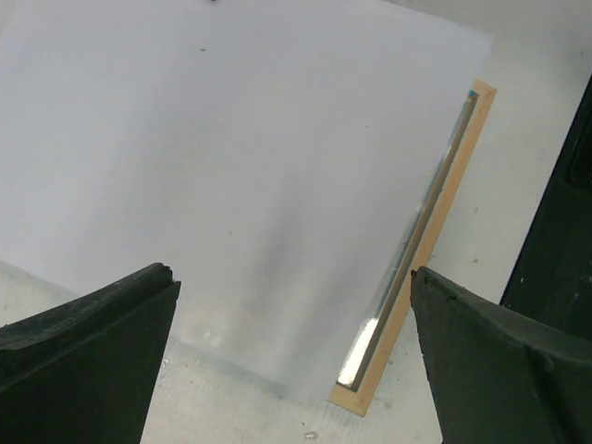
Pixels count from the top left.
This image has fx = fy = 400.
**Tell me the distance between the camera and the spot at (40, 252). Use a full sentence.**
Relative to the camera, the spot at (40, 252) sits at a depth of 35.1 cm.

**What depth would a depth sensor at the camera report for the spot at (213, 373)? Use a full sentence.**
The spot at (213, 373) has a depth from the camera of 34.4 cm.

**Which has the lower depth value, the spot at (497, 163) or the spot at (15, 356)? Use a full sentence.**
When the spot at (497, 163) and the spot at (15, 356) are compared by distance to the camera, the closer is the spot at (15, 356).

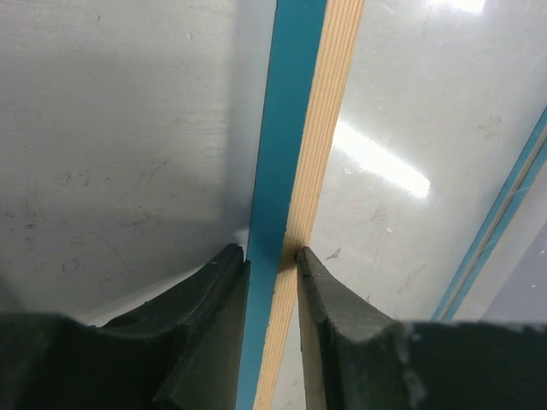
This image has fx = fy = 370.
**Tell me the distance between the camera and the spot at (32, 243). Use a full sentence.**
Relative to the camera, the spot at (32, 243) sits at a depth of 10.0 cm.

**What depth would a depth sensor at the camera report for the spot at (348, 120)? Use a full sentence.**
The spot at (348, 120) has a depth from the camera of 15.7 cm.

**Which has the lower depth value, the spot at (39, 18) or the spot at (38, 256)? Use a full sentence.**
When the spot at (39, 18) and the spot at (38, 256) are compared by distance to the camera, the closer is the spot at (39, 18).

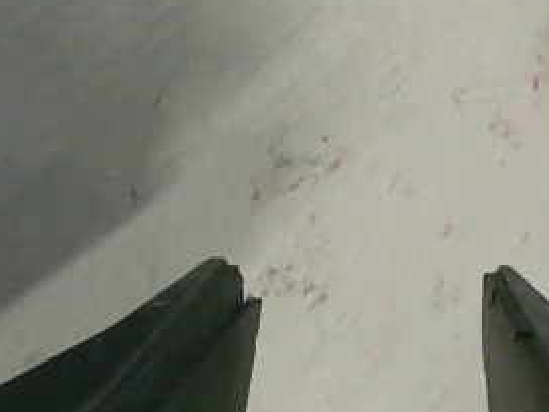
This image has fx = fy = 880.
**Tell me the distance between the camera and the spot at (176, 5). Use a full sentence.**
Relative to the camera, the spot at (176, 5) sits at a depth of 14.9 cm.

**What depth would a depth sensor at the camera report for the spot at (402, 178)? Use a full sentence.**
The spot at (402, 178) has a depth from the camera of 22.6 cm.

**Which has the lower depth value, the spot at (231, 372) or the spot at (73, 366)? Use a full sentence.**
When the spot at (231, 372) and the spot at (73, 366) are compared by distance to the camera, the closer is the spot at (73, 366).

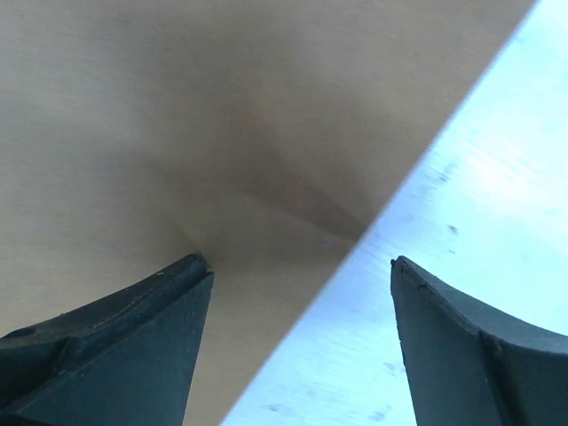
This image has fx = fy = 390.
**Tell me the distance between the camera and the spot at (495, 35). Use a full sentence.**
Relative to the camera, the spot at (495, 35) sits at a depth of 12.8 cm.

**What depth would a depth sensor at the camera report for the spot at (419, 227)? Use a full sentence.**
The spot at (419, 227) has a depth from the camera of 16.0 cm.

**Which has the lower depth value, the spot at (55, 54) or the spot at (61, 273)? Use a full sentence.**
When the spot at (55, 54) and the spot at (61, 273) are compared by distance to the camera, the closer is the spot at (55, 54).

